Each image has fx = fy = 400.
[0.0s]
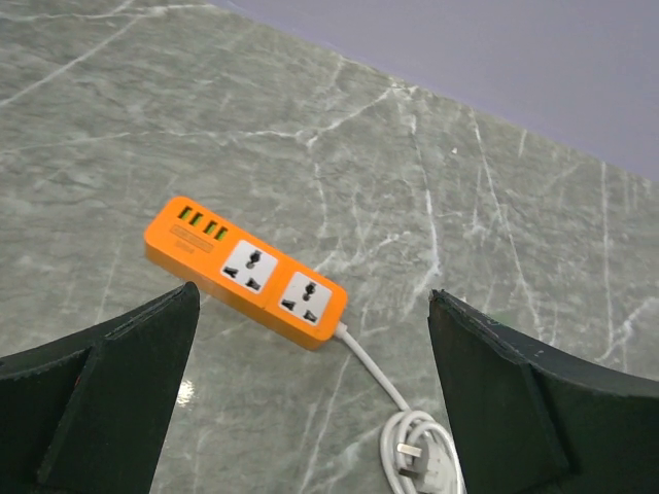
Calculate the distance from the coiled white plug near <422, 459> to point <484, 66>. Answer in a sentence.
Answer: From the coiled white plug near <422, 459> to point <484, 66> it is 45.2 centimetres.
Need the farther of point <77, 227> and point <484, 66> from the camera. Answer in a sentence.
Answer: Between point <77, 227> and point <484, 66>, the object deeper in the scene is point <484, 66>.
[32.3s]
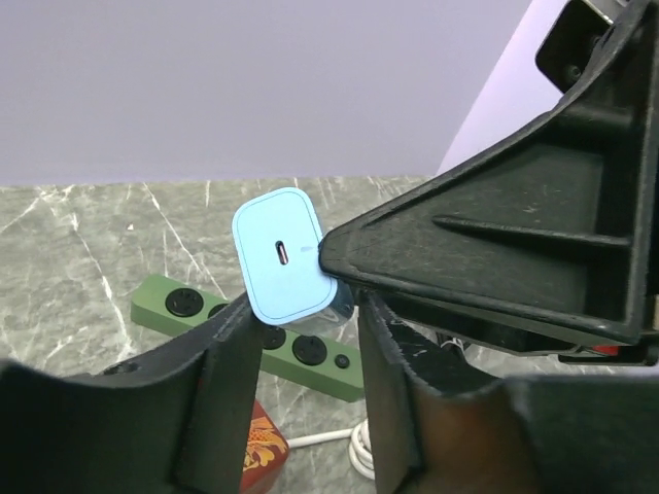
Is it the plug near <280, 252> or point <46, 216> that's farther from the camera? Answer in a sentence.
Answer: Ranking the plug near <280, 252> and point <46, 216> by depth, the farther comes out as point <46, 216>.
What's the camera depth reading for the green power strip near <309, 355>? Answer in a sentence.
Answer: The scene depth at the green power strip near <309, 355> is 40.4 centimetres.
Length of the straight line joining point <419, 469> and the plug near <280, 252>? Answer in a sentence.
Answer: The actual distance between point <419, 469> and the plug near <280, 252> is close to 7.2 centimetres.
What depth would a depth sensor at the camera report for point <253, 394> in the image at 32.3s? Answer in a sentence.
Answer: The scene depth at point <253, 394> in the image at 32.3s is 12.1 centimetres.
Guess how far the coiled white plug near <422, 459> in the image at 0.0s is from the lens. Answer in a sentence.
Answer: The coiled white plug near <422, 459> in the image at 0.0s has a depth from the camera of 29.0 centimetres.
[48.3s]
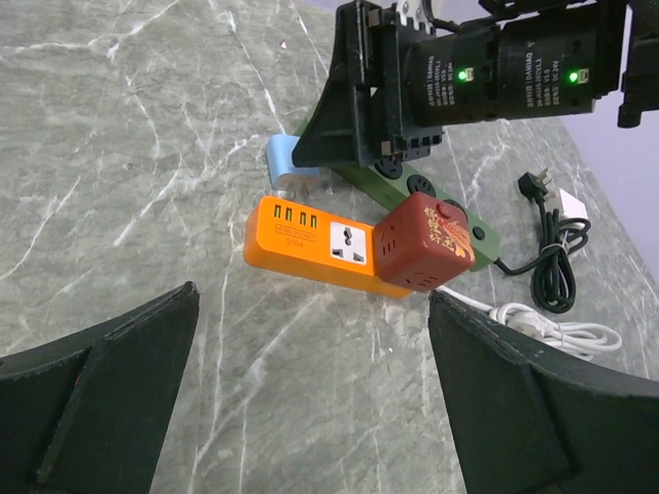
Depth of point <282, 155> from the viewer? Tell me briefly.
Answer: Along the camera's viewing axis, point <282, 155> is 35.0 centimetres out.
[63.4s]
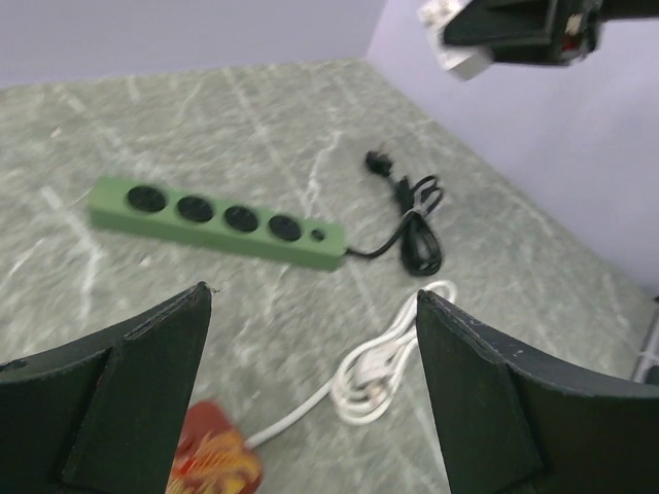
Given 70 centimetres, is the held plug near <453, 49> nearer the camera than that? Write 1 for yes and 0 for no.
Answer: 1
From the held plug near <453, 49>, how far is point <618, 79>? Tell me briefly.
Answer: Straight-line distance, the held plug near <453, 49> to point <618, 79>: 43.3 centimetres.
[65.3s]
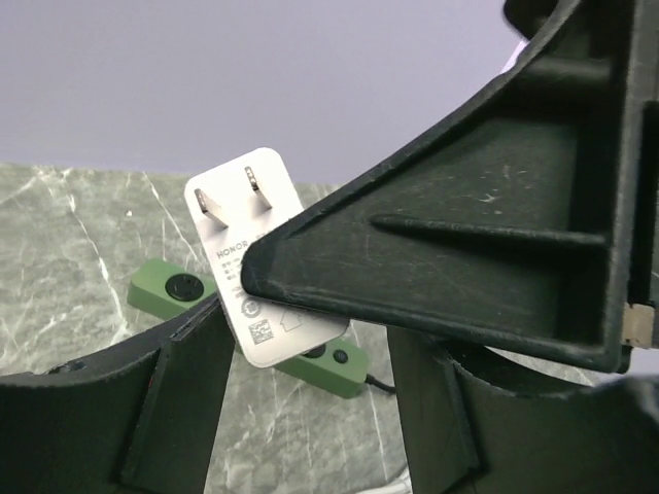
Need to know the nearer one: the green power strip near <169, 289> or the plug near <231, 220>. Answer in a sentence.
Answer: Between the green power strip near <169, 289> and the plug near <231, 220>, the one more in the foreground is the plug.
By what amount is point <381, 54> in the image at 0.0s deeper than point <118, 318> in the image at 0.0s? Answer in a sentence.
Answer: The range offset of point <381, 54> in the image at 0.0s beyond point <118, 318> in the image at 0.0s is 39.2 centimetres.
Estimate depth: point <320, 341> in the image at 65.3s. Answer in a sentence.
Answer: Looking through the camera, point <320, 341> in the image at 65.3s is about 9.9 centimetres away.
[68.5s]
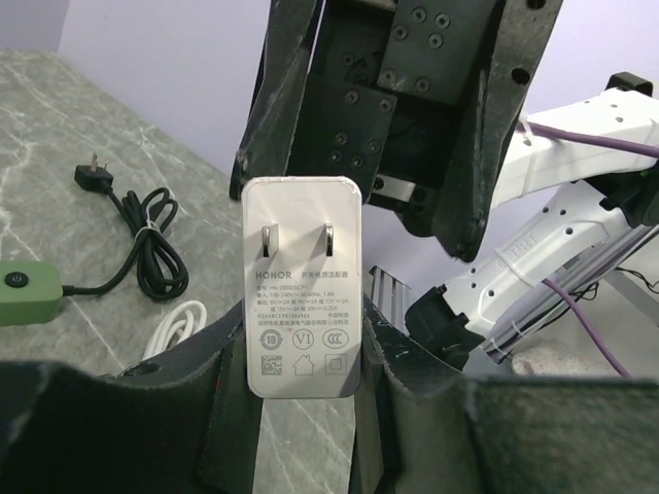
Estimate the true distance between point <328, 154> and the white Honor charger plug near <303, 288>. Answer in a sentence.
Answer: The 3D distance between point <328, 154> and the white Honor charger plug near <303, 288> comes to 9.6 centimetres.
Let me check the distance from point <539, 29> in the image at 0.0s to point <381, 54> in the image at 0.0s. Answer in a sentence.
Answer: The straight-line distance between point <539, 29> in the image at 0.0s and point <381, 54> in the image at 0.0s is 17.9 centimetres.
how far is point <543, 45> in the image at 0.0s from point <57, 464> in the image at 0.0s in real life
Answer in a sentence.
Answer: Point <543, 45> in the image at 0.0s lies at a distance from point <57, 464> in the image at 0.0s of about 56.7 centimetres.
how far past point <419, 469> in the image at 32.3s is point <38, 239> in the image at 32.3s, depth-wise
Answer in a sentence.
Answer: Subtracting the depth of point <419, 469> in the image at 32.3s from that of point <38, 239> in the image at 32.3s gives 37.7 centimetres.
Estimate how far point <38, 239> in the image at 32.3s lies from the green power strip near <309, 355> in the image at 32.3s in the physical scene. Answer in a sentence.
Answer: The 3D distance between the green power strip near <309, 355> in the image at 32.3s and point <38, 239> in the image at 32.3s comes to 32.4 centimetres.
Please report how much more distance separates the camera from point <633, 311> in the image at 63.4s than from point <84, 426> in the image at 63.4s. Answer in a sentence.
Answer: The range offset of point <633, 311> in the image at 63.4s beyond point <84, 426> in the image at 63.4s is 51.1 centimetres.
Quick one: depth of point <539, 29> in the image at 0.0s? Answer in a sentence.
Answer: Judging by eye, point <539, 29> in the image at 0.0s is 45.0 centimetres from the camera.
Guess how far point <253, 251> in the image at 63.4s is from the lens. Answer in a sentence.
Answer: Along the camera's viewing axis, point <253, 251> in the image at 63.4s is 40.6 centimetres out.
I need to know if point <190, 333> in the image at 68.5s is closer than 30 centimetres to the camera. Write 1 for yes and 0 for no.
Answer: 0
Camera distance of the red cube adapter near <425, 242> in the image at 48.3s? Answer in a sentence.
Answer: Measured from the camera, the red cube adapter near <425, 242> in the image at 48.3s is 29.0 centimetres away.
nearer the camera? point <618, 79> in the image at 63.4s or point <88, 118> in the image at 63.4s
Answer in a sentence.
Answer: When point <618, 79> in the image at 63.4s and point <88, 118> in the image at 63.4s are compared by distance to the camera, the closer is point <88, 118> in the image at 63.4s.
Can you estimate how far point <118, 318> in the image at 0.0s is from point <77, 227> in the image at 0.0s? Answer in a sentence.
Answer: The distance from point <77, 227> in the image at 0.0s to point <118, 318> in the image at 0.0s is 24.2 centimetres.
